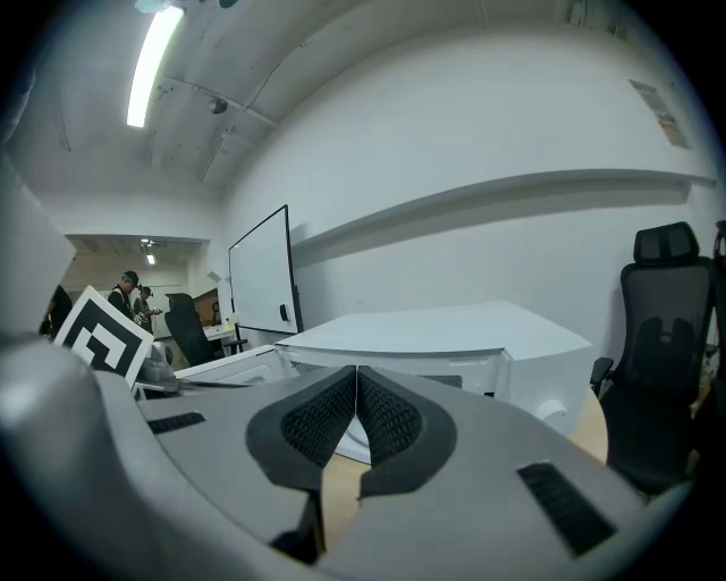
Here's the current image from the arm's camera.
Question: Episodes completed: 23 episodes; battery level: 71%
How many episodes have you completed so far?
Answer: I have completed 23 episodes so far.

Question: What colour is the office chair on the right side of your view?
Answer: The office chair on the right is black.

Question: does the surface at x=216, y=277 sit closer to the lens than the microwave at x=454, y=335 does
(yes/no)
Answer: no

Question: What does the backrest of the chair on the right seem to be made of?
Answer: Black mesh fabric

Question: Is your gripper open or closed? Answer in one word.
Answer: Closed

